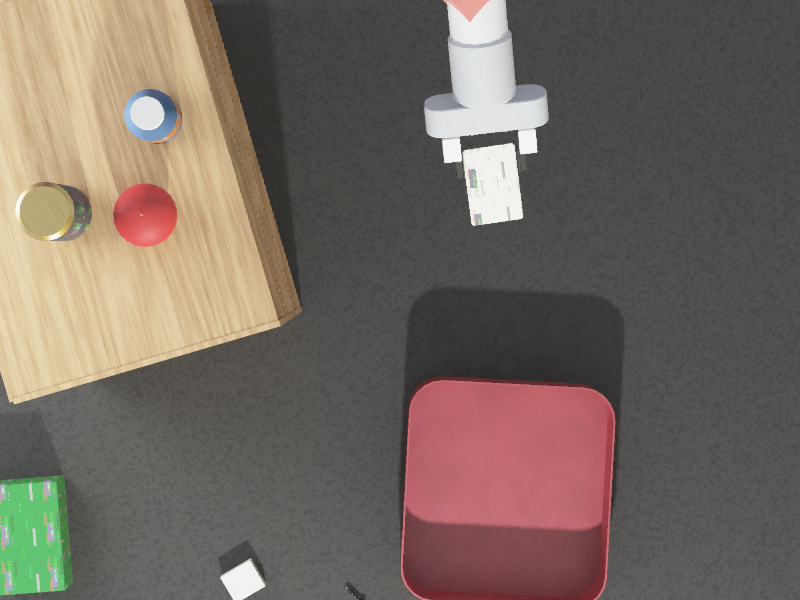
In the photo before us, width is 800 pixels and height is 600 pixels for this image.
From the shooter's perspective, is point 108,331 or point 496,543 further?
point 496,543

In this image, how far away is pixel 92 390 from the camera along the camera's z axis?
281.2 cm

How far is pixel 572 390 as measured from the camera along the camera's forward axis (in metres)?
2.810

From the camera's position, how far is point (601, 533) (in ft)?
9.224

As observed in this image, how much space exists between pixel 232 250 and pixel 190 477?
600 millimetres

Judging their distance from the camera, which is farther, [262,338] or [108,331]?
[262,338]

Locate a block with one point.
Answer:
(243, 580)

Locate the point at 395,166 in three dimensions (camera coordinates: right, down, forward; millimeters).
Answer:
(-5, -157, 2807)

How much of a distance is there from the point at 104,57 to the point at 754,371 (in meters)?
0.938

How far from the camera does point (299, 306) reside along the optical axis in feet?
9.201

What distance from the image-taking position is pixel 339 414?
2813 millimetres

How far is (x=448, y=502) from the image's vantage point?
9.228ft

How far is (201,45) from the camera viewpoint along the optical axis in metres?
2.449

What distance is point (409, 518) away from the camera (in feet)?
9.229

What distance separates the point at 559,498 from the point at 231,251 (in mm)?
697

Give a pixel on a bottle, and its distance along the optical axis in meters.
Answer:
(153,116), 2.177 meters

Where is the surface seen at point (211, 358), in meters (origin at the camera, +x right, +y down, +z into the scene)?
(-0.223, 0.069, 2.812)

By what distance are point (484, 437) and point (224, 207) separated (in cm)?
64.7

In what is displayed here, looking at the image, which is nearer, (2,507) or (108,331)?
(108,331)
